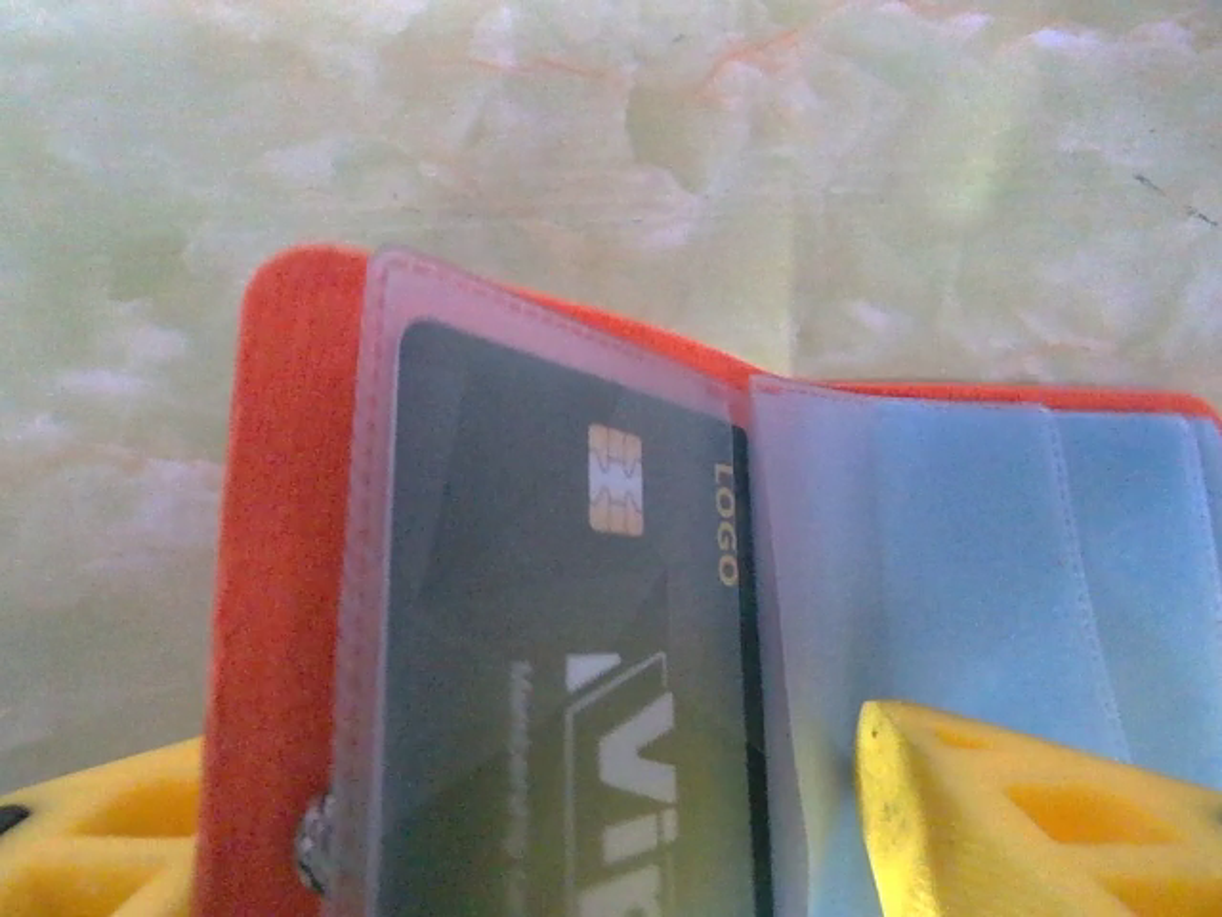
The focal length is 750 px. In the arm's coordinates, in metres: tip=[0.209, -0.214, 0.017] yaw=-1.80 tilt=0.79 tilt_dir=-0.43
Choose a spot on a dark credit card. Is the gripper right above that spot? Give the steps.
Dark credit card: at (569, 759)
Going straight down, the gripper lands at: (619, 692)
Gap right in the picture ≈ -0.010 m
Gap up in the picture ≈ -0.004 m
Picture right, in the arm's axes = (cos(yaw), sin(yaw)) = (cos(-1.80), sin(-1.80)) = (-0.227, -0.974)
Picture up, in the arm's axes = (-sin(yaw), cos(yaw)) = (0.974, -0.227)
Move = gap right × picture right + gap up × picture up = -0.010 × (-0.227, -0.974) + (-0.004) × (0.974, -0.227) = (-0.002, 0.011) m
Target = tip + move = (0.209, -0.214) + (-0.002, 0.011) = (0.207, -0.203) m
Distance to move = √((-0.002)² + 0.011²) = 0.011 m
Lined up (within 0.02 m)? 0.011 < 0.02, so yes
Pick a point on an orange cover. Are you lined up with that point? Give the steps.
Orange cover: at (291, 428)
Going straight down, the gripper lands at: (619, 692)
Gap right in the picture ≈ -0.035 m
Gap up in the picture ≈ 0.022 m
Picture right, in the arm's axes = (cos(yaw), sin(yaw)) = (cos(-1.80), sin(-1.80)) = (-0.227, -0.974)
Picture up, in the arm's axes = (-sin(yaw), cos(yaw)) = (0.974, -0.227)
Move = gap right × picture right + gap up × picture up = -0.035 × (-0.227, -0.974) + 0.022 × (0.974, -0.227) = (0.029, 0.029) m
Target = tip + move = (0.209, -0.214) + (0.029, 0.029) = (0.238, -0.185) m
Distance to move = √(0.029² + 0.029²) = 0.041 m
Lined up (within 0.02 m)? 0.041 ≥ 0.02, so no
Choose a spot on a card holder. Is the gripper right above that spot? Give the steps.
Card holder: at (1138, 495)
Going straight down, the gripper lands at: (619, 692)
Gap right in the picture ≈ 0.082 m
Gap up in the picture ≈ 0.030 m
Picture right, in the arm's axes = (cos(yaw), sin(yaw)) = (cos(-1.80), sin(-1.80)) = (-0.227, -0.974)
Picture up, in the arm's axes = (-sin(yaw), cos(yaw)) = (0.974, -0.227)
Move = gap right × picture right + gap up × picture up = 0.082 × (-0.227, -0.974) + 0.030 × (0.974, -0.227) = (0.011, -0.087) m
Target = tip + move = (0.209, -0.214) + (0.011, -0.087) = (0.220, -0.301) m
Distance to move = √(0.011² + (-0.087)²) = 0.088 m
Lined up (within 0.02 m)? 0.088 ≥ 0.02, so no
